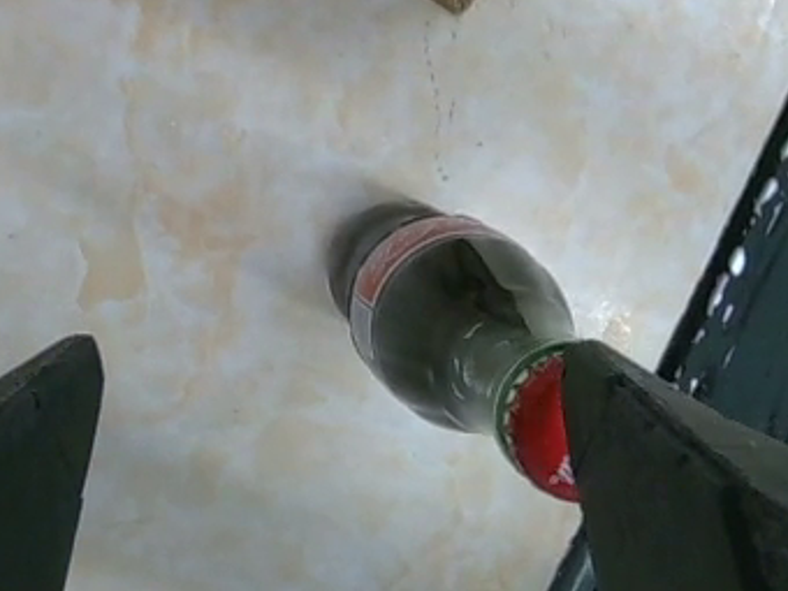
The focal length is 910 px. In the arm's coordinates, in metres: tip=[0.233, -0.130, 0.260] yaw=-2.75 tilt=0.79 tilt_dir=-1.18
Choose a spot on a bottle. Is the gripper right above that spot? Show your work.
Bottle: pixel (462, 323)
Going straight down, the gripper lands at: (338, 249)
Offset right in the picture ≈ 0.030 m
Offset up in the picture ≈ -0.003 m
Picture right, in the arm's axes = (cos(yaw), sin(yaw)) = (cos(-2.75), sin(-2.75)) = (-0.924, -0.382)
Picture up, in the arm's axes = (-sin(yaw), cos(yaw)) = (0.382, -0.924)
Move = offset right × picture right + offset up × picture up = 0.030 × (-0.924, -0.382) + (-0.003) × (0.382, -0.924) = (-0.029, -0.009) m
New position = tip + move = (0.233, -0.130) + (-0.029, -0.009) = (0.204, -0.139) m
Distance to move = √((-0.029)² + (-0.009)²) = 0.030 m
Lined up (within 0.02 m)? 0.030 ≥ 0.02, so no
